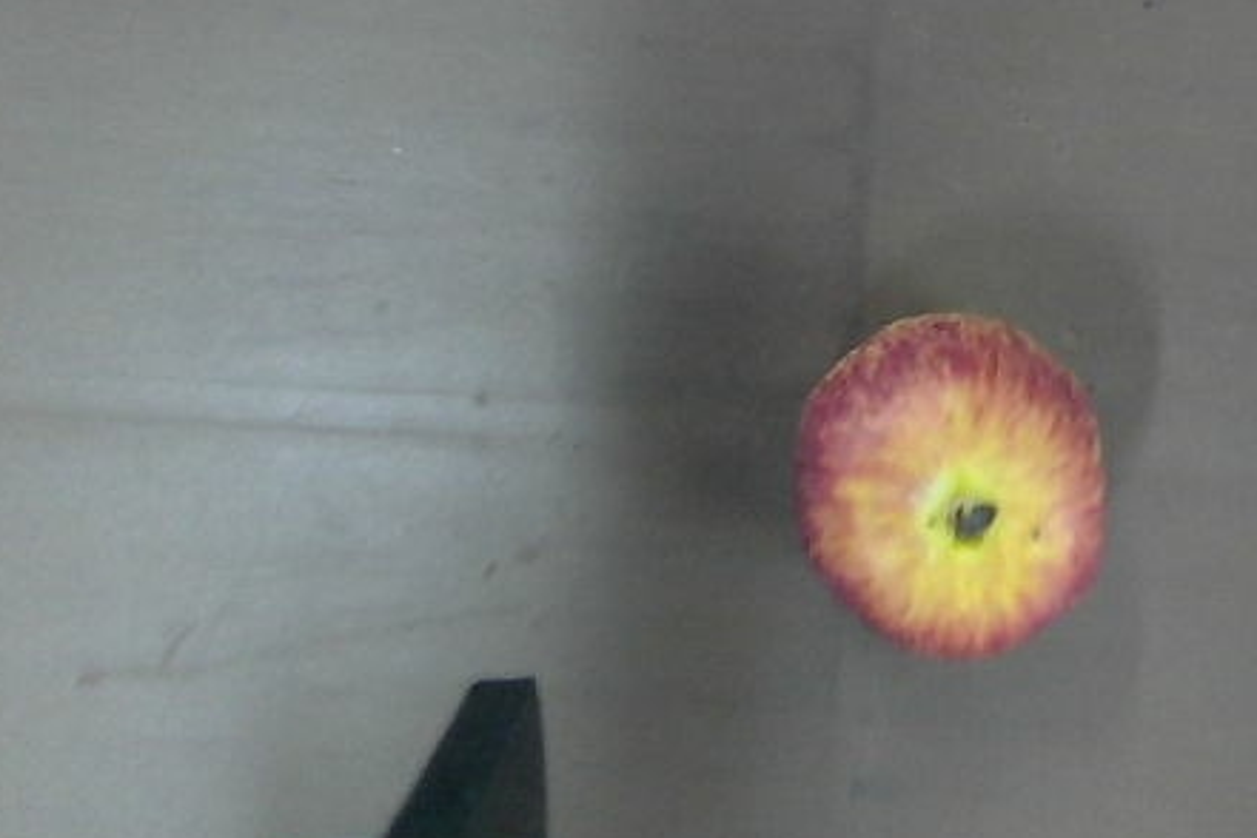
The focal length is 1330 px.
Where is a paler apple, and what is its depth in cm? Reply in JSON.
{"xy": [950, 463], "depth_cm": 25.8}
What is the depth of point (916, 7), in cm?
30.5
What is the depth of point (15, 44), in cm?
30.3
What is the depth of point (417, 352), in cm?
31.6
